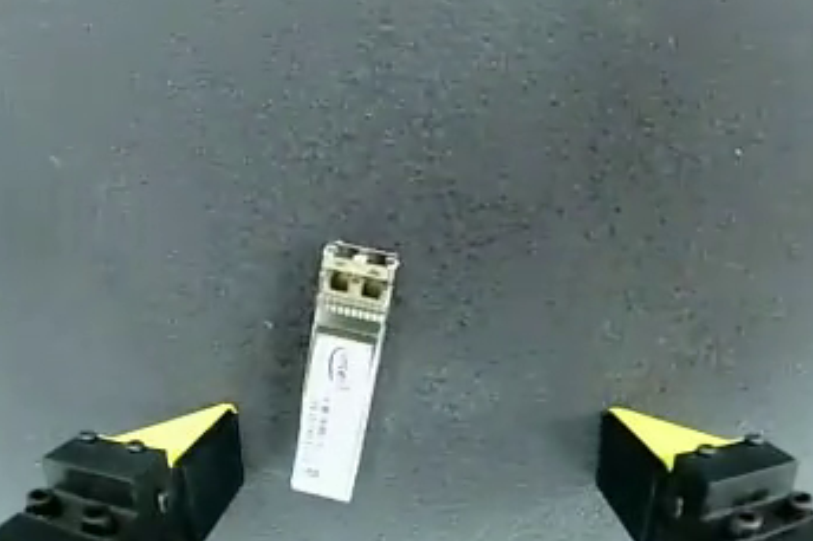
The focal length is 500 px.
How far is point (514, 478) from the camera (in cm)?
10.2
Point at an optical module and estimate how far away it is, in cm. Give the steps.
Position in the image: (343, 402)
Edges: (308, 365), (375, 378)
Span in the image = sqrt((375 - 308)^2 + (378 - 365)^2) = 68 px
Real span: about 1.3 cm
Distance from the camera = focal length * real span / span in the image = 500 * 1.3 / 68 = 9.6 cm
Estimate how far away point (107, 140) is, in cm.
9.9
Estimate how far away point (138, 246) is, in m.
0.100
